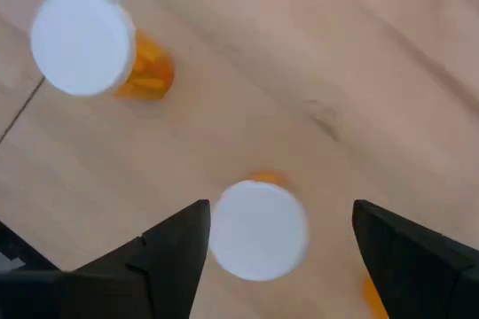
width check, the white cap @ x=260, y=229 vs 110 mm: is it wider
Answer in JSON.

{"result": false}

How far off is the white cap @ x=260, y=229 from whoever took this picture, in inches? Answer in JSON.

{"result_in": 4.9}

